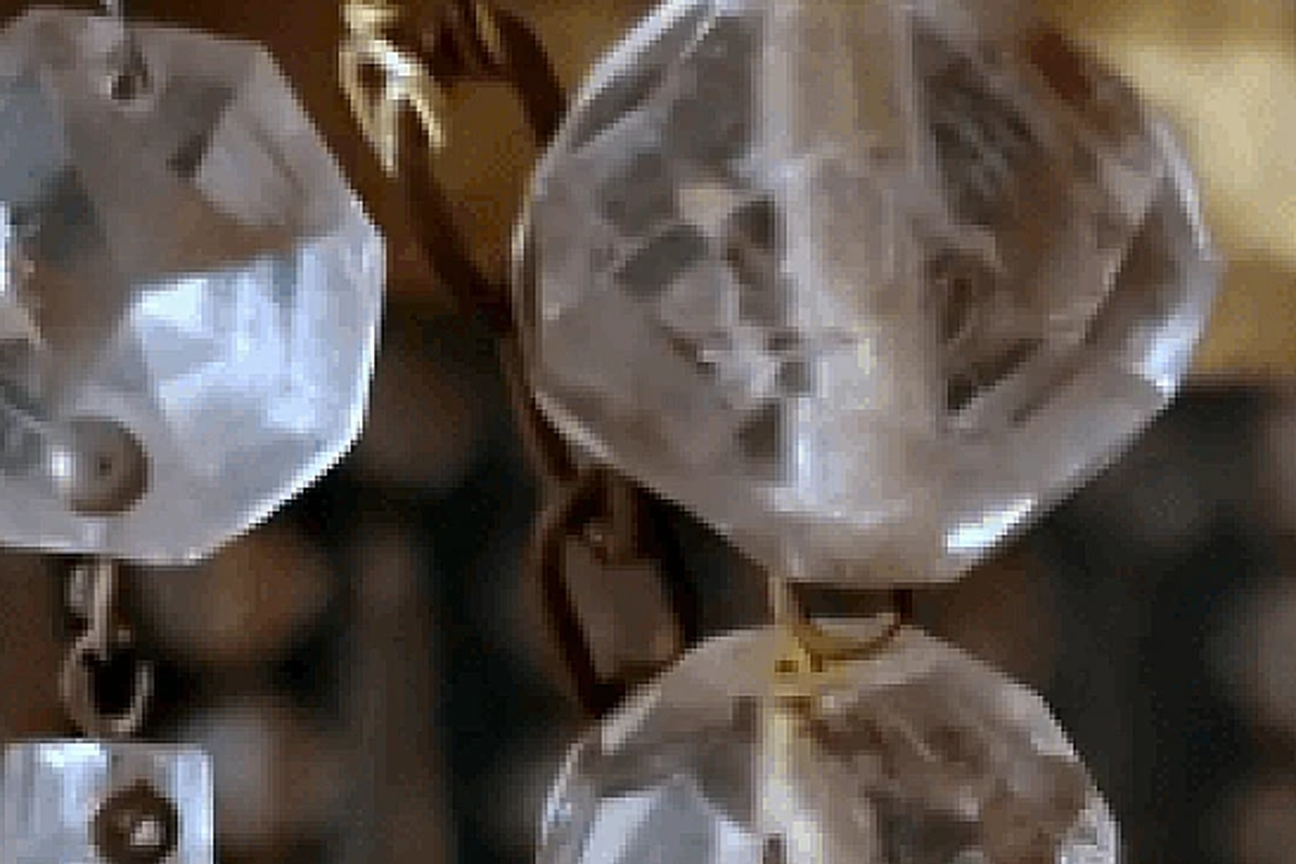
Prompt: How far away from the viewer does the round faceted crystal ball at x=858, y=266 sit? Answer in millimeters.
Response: 175 millimeters

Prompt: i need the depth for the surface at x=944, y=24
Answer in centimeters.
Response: 17.6 centimeters

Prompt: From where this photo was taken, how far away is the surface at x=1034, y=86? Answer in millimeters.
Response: 177 millimeters

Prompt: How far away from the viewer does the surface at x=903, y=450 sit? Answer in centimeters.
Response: 17.7 centimeters

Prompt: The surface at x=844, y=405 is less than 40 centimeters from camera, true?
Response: yes

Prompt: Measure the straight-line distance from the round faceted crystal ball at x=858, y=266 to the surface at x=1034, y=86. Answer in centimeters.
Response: 0.8 centimeters

